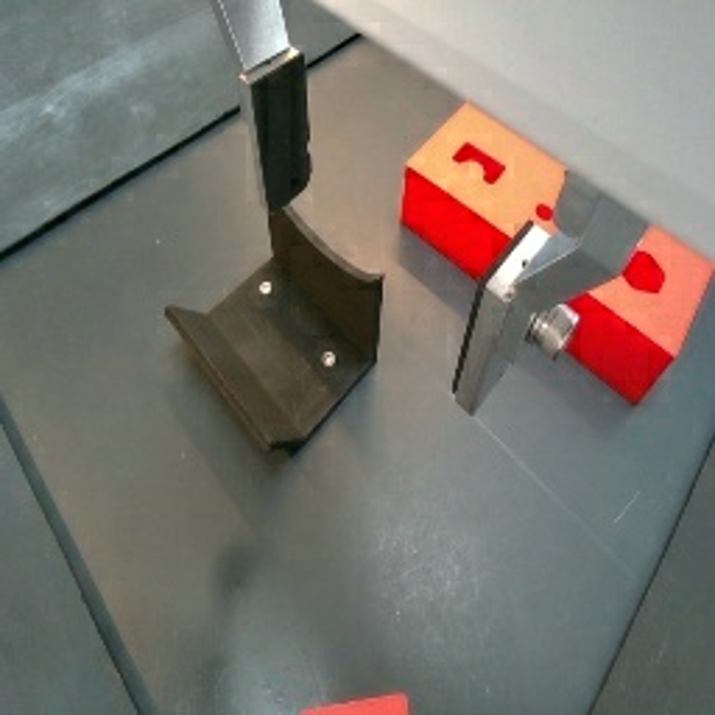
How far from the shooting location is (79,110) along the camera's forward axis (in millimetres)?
414

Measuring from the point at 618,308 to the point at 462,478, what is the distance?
0.144m

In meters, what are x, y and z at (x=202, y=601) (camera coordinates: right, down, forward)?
(-0.091, 0.113, 0.267)

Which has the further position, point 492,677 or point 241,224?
point 241,224

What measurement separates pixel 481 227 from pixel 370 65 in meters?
0.278

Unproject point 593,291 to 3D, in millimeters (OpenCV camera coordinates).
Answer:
(178, -36, 315)

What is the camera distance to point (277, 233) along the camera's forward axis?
1.162ft

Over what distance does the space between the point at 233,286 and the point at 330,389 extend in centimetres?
12.0

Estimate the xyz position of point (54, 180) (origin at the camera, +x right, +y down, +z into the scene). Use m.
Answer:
(-0.276, -0.125, 0.404)

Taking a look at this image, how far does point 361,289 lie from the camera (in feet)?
0.988

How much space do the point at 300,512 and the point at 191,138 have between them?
336 mm

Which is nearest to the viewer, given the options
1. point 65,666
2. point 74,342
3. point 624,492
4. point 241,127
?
point 65,666

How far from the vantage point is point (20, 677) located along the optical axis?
0.216 metres

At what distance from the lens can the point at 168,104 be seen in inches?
17.80

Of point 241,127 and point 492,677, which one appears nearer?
point 492,677

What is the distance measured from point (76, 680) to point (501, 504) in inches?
10.32

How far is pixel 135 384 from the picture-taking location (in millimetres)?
334

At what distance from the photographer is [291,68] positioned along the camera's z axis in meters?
0.148

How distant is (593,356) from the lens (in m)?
0.335

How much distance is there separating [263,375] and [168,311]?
0.077 m

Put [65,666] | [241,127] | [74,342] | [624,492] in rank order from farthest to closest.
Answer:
[241,127] → [74,342] → [624,492] → [65,666]

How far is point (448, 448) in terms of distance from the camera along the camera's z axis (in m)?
0.314

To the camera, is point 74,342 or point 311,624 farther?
point 74,342
